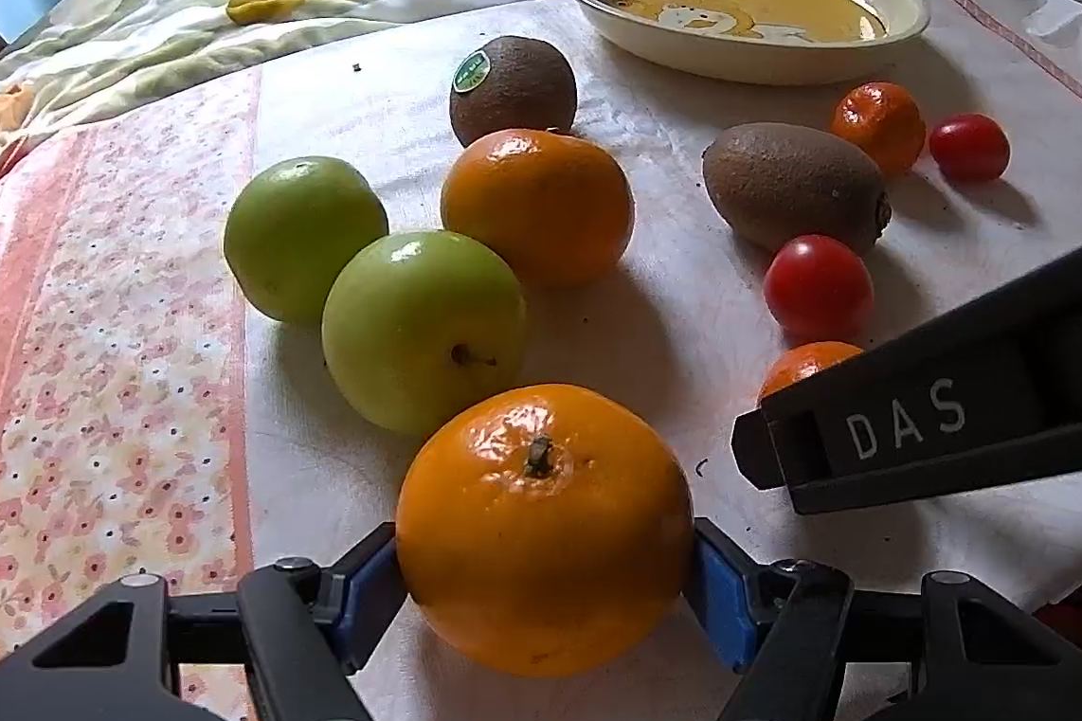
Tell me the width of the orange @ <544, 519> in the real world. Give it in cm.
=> 5.4
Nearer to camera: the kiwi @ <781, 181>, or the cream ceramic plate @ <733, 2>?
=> kiwi
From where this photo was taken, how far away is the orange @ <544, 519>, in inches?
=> 4.6
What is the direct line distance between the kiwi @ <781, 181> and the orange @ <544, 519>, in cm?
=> 14.4
